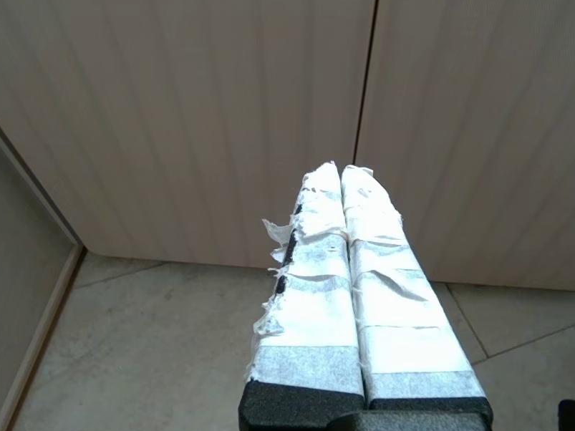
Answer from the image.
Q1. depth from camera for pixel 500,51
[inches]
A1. Maybe 16.0 inches.

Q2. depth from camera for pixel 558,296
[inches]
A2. Maybe 31.6 inches.

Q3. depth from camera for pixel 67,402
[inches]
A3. Maybe 28.2 inches.

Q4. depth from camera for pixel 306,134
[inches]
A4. Maybe 20.4 inches.

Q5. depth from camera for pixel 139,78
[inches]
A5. Maybe 18.7 inches.

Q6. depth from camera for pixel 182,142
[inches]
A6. Maybe 21.5 inches.

